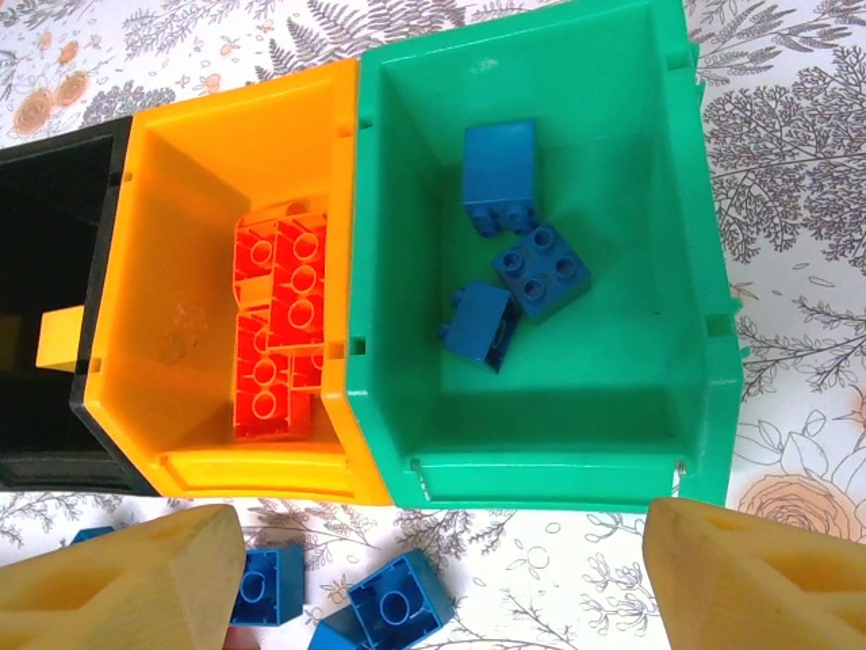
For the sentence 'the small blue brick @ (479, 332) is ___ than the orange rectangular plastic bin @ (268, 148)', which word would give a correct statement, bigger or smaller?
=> smaller
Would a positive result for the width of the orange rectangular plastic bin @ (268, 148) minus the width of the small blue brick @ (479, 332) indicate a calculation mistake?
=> no
